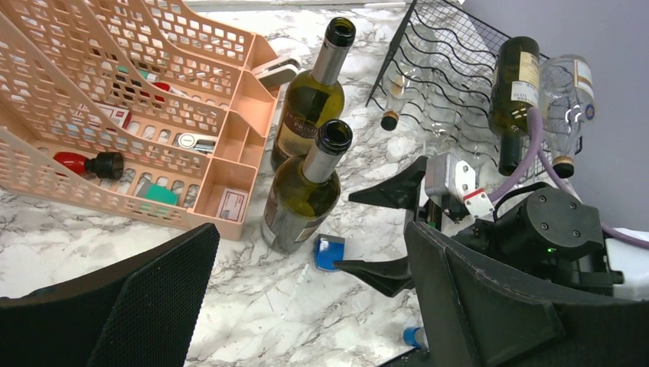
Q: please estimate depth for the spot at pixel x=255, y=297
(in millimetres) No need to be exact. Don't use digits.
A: Four hundred seventy-three millimetres
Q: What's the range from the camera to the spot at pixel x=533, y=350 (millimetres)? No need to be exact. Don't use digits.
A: Sixty-two millimetres
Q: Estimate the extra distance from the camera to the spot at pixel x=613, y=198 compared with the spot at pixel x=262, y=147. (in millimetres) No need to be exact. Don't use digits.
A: One hundred seventy-two millimetres
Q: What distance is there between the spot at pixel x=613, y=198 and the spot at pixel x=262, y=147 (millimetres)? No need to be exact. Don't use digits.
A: Seven hundred fifty-seven millimetres
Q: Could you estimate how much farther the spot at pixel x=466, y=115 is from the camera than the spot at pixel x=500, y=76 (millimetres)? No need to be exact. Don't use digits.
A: One hundred forty-seven millimetres
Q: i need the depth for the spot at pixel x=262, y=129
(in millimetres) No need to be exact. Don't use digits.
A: Five hundred forty-nine millimetres
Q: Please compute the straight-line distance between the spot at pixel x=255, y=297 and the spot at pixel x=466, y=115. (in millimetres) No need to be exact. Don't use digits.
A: Five hundred seventy-four millimetres
